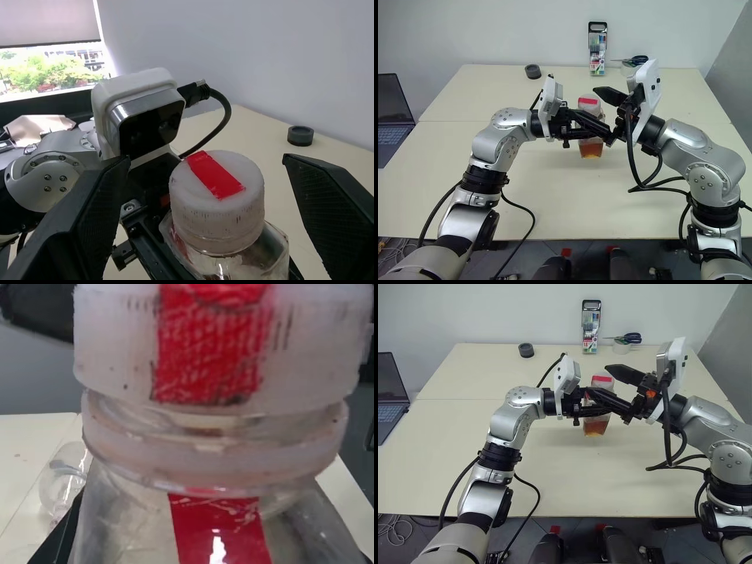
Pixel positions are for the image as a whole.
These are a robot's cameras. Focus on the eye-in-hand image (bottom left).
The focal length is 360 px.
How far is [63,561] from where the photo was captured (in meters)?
0.06

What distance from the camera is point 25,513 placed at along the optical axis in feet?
1.23

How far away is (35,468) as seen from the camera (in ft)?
1.50

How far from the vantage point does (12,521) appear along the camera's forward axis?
364 mm

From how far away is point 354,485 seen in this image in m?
0.43

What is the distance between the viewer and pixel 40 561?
64mm

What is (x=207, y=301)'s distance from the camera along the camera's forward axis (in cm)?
5.6

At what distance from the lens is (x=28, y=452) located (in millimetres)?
491

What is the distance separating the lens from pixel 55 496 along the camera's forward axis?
1.128 feet

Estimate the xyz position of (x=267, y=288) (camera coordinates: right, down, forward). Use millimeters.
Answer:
(12, -20, 56)
